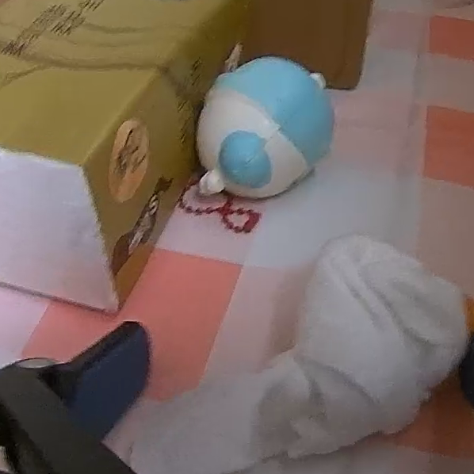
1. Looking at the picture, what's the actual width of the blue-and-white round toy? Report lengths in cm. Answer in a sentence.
The estimated width of the blue-and-white round toy is 5 centimetres.
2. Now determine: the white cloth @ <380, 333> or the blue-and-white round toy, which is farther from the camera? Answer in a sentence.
Seen from the camera, of the white cloth @ <380, 333> and the blue-and-white round toy the further one is the blue-and-white round toy.
